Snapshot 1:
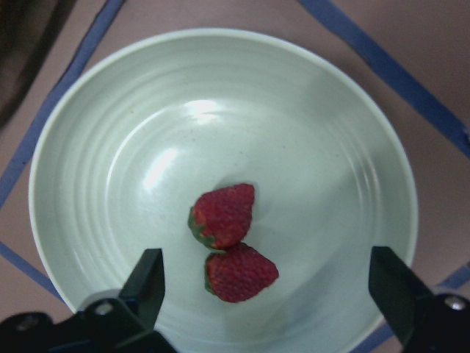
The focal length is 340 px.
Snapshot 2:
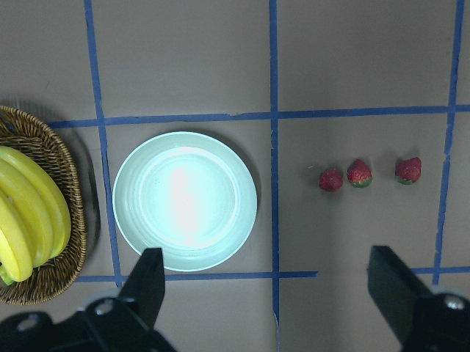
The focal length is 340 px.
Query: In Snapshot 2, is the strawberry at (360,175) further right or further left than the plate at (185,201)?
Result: right
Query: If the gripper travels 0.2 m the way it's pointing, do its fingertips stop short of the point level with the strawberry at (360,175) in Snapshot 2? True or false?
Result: true
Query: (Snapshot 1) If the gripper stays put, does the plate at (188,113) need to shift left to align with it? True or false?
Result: false
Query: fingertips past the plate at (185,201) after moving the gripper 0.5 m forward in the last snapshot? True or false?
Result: true
